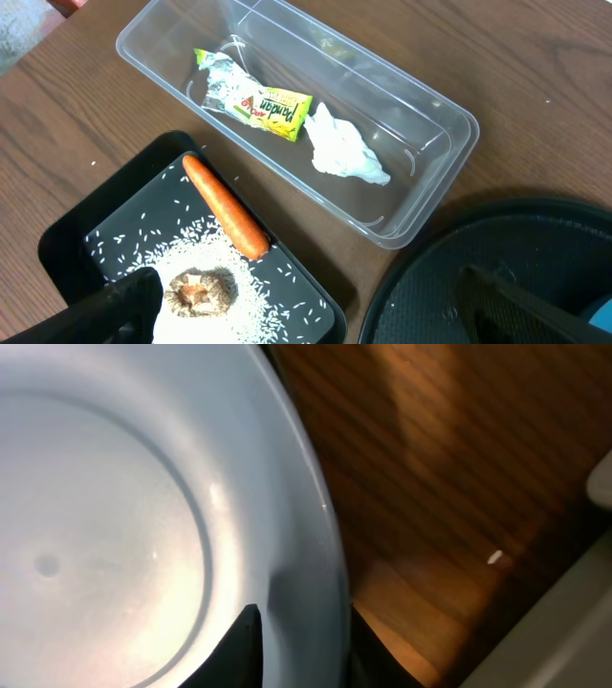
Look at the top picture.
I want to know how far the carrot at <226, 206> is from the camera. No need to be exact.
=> 0.32 m
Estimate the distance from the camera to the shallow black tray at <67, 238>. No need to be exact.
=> 0.33 m
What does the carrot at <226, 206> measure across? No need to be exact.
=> 0.03 m
